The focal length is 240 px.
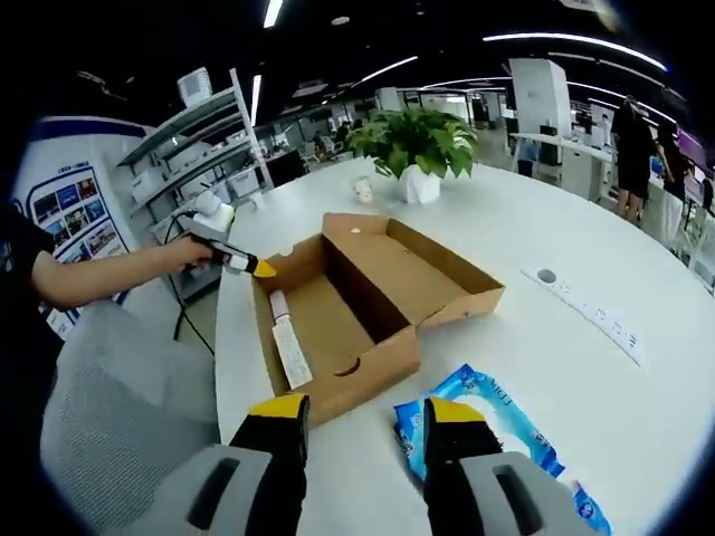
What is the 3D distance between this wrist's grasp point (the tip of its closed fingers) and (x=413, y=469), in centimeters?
12.4

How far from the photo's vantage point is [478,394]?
0.204m

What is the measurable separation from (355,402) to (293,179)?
2.831m

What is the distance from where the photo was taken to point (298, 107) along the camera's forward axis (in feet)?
14.894

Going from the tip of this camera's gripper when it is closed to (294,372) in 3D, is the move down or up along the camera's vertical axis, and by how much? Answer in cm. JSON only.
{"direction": "down", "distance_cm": 3.8}

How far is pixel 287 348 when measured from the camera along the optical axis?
27.0 cm

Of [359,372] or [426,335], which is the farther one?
[426,335]

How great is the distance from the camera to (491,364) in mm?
261

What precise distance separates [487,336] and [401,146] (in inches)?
19.82

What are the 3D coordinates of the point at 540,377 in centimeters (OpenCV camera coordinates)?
(21.8, 11.3, 22.3)

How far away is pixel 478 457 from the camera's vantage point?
55 mm

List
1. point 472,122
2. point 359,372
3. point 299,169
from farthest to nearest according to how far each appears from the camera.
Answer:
1. point 472,122
2. point 299,169
3. point 359,372

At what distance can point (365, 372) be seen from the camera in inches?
8.94

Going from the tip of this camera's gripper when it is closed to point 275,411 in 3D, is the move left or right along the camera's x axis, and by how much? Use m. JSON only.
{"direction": "left", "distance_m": 0.050}

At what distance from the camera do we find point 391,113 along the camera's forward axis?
466 mm

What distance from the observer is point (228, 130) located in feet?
8.905

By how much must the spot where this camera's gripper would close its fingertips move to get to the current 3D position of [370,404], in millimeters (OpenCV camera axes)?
(-7, 86, 134)

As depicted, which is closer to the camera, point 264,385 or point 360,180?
point 264,385

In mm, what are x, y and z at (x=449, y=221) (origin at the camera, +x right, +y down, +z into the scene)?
(209, -169, 557)

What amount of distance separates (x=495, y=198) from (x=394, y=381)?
65.1 centimetres

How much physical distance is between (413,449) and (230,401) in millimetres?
281

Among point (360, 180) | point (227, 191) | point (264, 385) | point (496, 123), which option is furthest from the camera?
point (496, 123)

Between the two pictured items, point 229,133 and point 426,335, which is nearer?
point 426,335

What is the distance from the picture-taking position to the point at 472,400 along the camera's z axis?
0.660ft

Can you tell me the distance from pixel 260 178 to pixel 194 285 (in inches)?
55.46

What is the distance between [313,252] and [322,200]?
1.860 ft

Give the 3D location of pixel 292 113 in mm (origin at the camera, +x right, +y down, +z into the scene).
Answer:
(-1908, -4464, 4566)
